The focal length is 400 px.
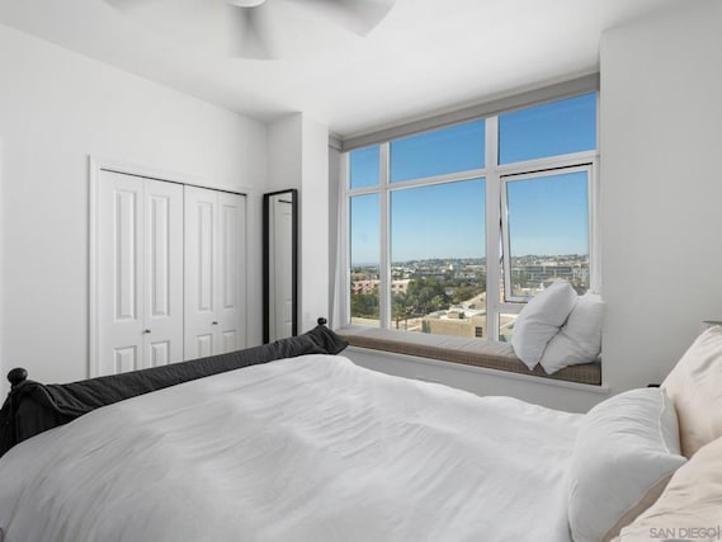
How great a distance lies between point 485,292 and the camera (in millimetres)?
3299

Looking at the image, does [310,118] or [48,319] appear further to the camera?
[310,118]

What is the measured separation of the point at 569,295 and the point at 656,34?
4.73 ft

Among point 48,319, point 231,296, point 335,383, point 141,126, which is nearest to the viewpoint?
point 335,383

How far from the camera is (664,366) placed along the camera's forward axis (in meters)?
2.13

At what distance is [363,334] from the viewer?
11.3 ft

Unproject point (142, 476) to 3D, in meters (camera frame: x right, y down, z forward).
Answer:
(-0.56, 0.53, 1.00)

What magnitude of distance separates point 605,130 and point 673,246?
724 mm

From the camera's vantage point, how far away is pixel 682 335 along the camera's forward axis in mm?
2077

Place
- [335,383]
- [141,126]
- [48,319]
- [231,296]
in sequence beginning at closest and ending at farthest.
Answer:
[335,383] → [48,319] → [141,126] → [231,296]

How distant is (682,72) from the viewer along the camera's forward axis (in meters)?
2.08

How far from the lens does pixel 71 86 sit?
7.54 ft

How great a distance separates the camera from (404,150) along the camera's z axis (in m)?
3.72

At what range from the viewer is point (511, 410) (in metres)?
1.51

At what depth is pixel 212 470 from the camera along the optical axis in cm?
103

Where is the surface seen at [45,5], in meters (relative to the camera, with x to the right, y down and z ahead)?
(-1.57, -1.31, 1.89)

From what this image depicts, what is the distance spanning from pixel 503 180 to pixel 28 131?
125 inches

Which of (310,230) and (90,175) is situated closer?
(90,175)

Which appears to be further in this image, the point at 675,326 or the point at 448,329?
the point at 448,329

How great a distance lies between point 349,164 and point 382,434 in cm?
320

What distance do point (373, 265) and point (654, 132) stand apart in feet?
7.77

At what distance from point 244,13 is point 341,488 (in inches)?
58.4

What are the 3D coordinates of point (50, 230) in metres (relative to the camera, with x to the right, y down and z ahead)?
(-1.79, -0.23, 2.19)
